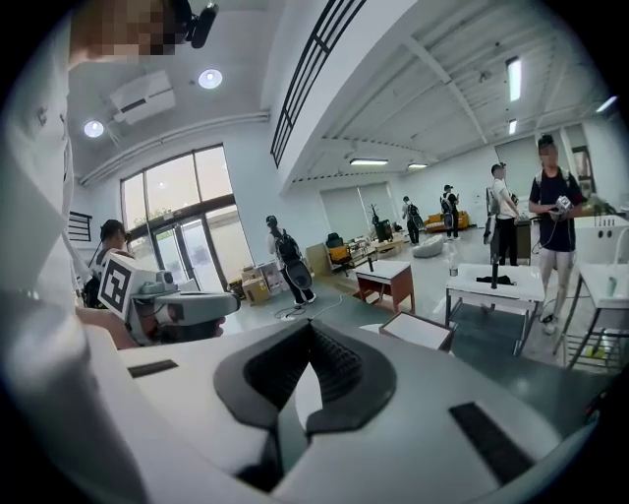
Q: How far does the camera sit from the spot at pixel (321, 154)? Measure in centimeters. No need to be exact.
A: Approximately 287 cm.
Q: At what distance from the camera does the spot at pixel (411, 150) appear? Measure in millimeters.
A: Approximately 3289 mm.
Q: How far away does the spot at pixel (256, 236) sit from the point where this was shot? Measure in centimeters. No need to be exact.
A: Approximately 380 cm.
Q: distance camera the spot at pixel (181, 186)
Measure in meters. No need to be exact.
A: Approximately 3.21 m.
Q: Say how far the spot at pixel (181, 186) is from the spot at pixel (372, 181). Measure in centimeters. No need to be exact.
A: Approximately 653 cm.
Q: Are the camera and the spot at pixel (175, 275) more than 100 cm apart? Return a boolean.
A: True
